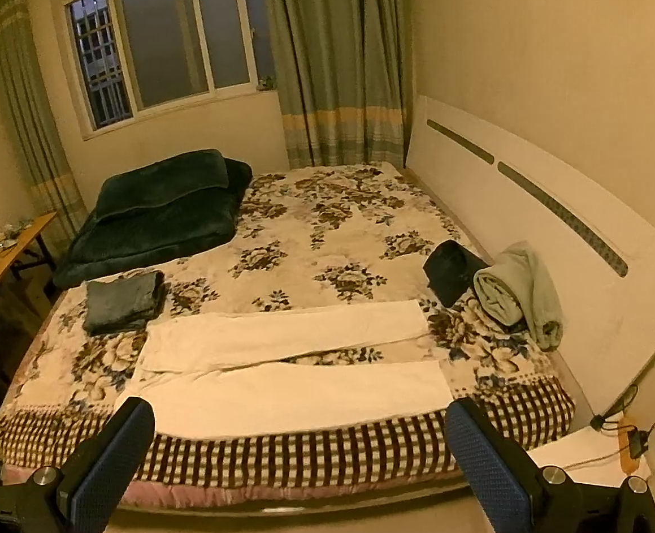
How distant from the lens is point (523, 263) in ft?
3.054

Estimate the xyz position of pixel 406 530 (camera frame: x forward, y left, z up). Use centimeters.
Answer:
(81.1, -26.1, -78.7)

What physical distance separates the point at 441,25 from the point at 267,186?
1274 millimetres

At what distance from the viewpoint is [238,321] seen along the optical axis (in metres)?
0.985

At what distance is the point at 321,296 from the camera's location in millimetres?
1073

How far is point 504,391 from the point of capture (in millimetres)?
727

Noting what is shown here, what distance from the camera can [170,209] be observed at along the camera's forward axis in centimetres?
138.9

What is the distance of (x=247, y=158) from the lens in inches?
84.46

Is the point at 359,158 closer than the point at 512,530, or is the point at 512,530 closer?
the point at 512,530

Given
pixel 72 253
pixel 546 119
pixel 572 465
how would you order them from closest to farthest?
pixel 572 465 < pixel 546 119 < pixel 72 253

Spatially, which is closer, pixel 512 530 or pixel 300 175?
pixel 512 530

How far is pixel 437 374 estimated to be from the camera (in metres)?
0.788

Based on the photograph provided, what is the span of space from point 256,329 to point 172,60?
6.173 feet

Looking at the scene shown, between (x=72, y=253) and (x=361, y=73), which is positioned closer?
(x=72, y=253)

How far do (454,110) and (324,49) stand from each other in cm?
80.6

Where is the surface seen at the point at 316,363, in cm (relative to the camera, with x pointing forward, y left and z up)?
(84.5, 2.5, -24.1)

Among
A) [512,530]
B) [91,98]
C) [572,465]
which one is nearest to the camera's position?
[512,530]

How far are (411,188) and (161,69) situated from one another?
171.1 cm

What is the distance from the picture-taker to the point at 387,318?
96.1 centimetres

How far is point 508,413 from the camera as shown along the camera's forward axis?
0.674m

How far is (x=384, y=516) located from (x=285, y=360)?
0.599m

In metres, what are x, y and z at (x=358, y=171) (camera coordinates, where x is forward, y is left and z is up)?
(1.894, -0.175, 0.530)

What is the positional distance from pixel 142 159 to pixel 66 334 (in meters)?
1.475
